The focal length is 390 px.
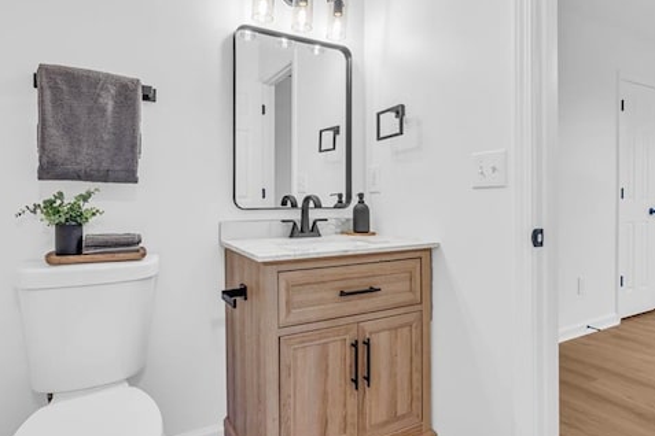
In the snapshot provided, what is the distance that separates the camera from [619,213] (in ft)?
10.9

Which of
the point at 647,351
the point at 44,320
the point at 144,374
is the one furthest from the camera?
the point at 647,351

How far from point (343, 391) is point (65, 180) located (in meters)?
1.21

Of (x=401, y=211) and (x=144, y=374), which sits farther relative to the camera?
(x=401, y=211)

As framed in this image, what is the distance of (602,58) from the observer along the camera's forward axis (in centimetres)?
313

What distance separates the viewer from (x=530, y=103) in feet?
4.04

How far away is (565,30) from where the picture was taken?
2876 millimetres

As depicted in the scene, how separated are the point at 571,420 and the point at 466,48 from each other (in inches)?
67.3

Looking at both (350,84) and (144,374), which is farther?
(350,84)

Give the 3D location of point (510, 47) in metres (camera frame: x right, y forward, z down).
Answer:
(0.58, 1.28, -0.55)

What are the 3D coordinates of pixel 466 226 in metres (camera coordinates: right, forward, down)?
(0.49, 1.45, 0.03)

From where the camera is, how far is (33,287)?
3.55 feet

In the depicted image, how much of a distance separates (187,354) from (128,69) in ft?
3.77

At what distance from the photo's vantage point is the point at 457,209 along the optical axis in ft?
4.87

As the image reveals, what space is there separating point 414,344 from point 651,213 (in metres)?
3.26

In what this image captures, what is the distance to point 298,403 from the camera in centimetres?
129

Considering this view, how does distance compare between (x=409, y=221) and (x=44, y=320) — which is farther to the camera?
(x=409, y=221)

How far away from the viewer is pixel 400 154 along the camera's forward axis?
175 cm

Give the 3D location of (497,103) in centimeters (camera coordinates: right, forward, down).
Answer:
(56, 133, -38)

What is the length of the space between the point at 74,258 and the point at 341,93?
4.43ft

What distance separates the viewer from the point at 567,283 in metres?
2.97

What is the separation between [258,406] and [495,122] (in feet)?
4.02

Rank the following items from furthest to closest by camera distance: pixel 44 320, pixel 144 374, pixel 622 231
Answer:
1. pixel 622 231
2. pixel 144 374
3. pixel 44 320
